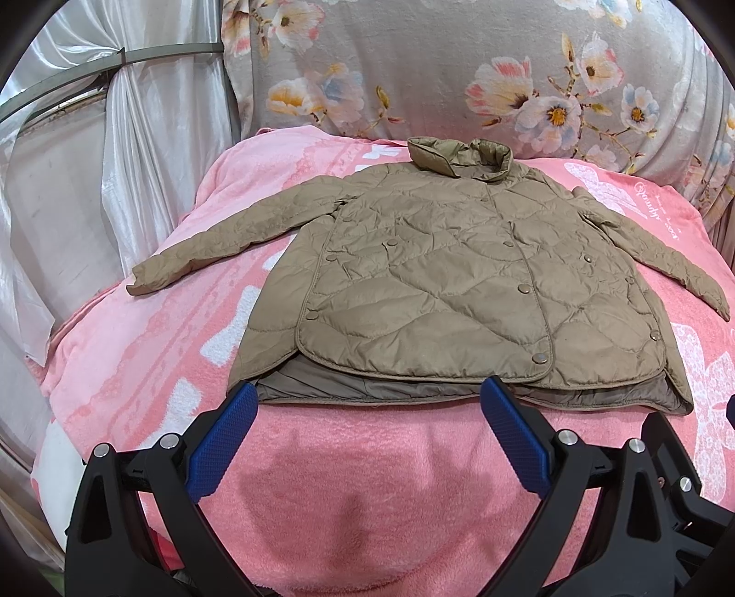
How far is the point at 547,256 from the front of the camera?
0.296 m

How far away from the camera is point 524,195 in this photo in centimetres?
44.1

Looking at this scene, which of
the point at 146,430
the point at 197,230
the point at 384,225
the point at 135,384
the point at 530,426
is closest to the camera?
the point at 530,426

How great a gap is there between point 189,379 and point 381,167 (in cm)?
53.7

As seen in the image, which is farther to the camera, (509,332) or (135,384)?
(135,384)

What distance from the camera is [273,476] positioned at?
179 millimetres

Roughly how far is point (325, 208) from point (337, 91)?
0.465 metres

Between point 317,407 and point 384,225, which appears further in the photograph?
point 384,225

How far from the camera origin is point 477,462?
6.86 inches

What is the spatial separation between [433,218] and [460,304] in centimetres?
16.9

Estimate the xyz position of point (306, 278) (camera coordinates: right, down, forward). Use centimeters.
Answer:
(-7.1, -2.2, 32.0)

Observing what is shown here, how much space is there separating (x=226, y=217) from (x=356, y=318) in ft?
1.479

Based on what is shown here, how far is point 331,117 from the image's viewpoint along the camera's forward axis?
2.321 feet

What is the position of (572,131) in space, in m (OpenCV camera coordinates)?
(0.582, -0.476, 0.539)

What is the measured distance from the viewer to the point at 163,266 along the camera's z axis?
0.393 metres

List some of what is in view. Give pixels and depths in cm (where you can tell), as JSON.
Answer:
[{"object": "pink blanket", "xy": [349, 482], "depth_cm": 17.5}, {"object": "metal rail", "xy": [115, 60]}, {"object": "tan quilted jacket", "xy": [441, 276], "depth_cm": 27.8}]

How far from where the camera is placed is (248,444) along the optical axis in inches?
7.79

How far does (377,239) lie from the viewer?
35.9 cm
